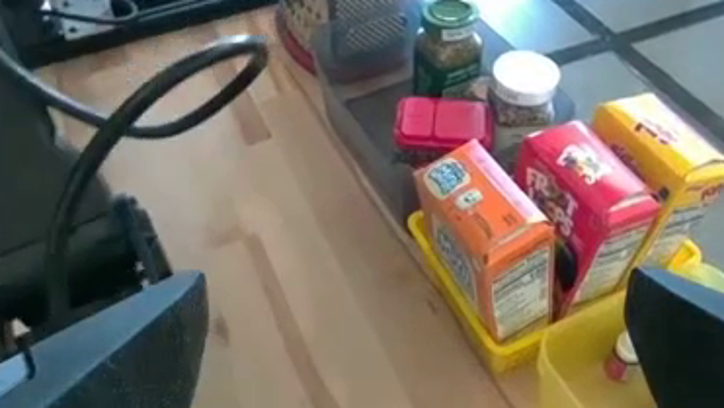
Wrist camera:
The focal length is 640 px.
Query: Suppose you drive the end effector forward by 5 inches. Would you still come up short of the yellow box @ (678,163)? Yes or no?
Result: Yes.
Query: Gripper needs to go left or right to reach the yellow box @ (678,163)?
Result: Right.
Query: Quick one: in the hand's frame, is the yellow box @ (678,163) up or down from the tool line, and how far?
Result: Down 1.9 inches.
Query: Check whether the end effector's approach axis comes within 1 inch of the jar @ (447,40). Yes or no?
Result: No.
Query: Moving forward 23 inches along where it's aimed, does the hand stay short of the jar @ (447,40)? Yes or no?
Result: No.
